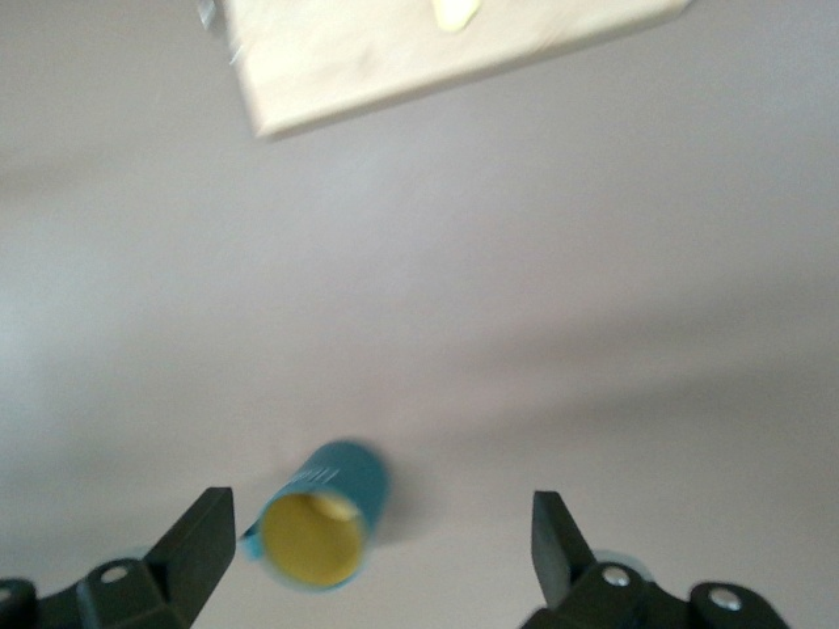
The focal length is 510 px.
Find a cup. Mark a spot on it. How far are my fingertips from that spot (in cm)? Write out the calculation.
Where the fingertips would meet: pixel (389, 501), depth ~ 16.4 cm
Cup: pixel (312, 531), depth ~ 40.5 cm
Ahead = object depth - fingertip depth = 40.5 - 16.4 = 24.1 cm
Right of the fingertips ~ -7.7 cm
Down from the fingertips ~ 11.3 cm
Distance = sqrt(ahead**2 + right**2 + down**2) = sqrt(24.1**2 + (-7.7)**2 + 11.3**2) = 27.7 cm
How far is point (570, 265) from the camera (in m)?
0.397
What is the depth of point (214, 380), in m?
0.454
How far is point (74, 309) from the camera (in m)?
0.463
